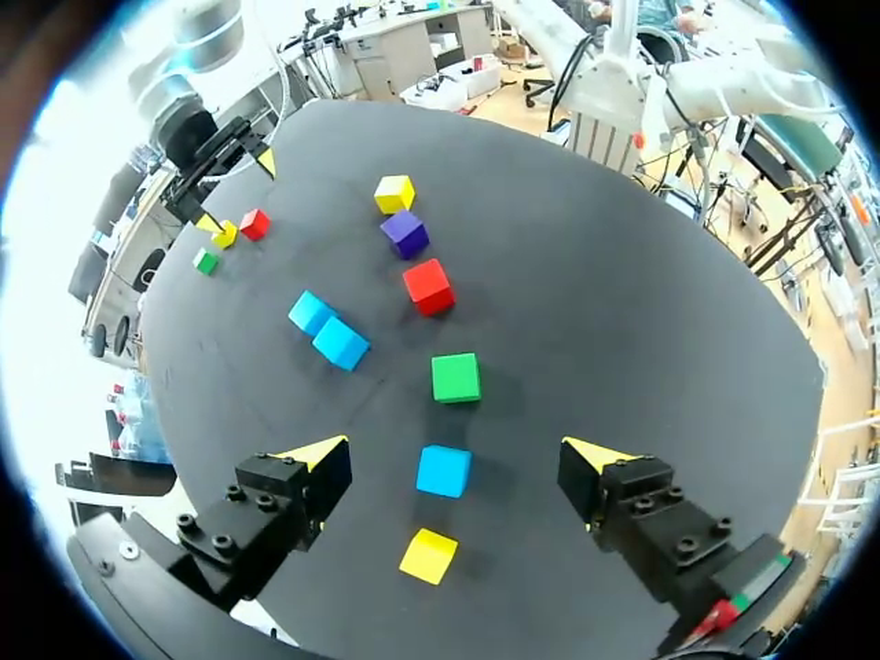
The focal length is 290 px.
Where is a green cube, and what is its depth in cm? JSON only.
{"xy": [454, 378], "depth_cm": 19.5}
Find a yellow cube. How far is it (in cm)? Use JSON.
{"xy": [428, 557], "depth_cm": 15.5}
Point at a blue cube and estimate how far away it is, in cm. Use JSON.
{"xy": [443, 472], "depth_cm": 17.5}
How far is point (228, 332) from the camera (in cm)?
28.4
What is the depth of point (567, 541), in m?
0.17
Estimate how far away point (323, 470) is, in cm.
8.2
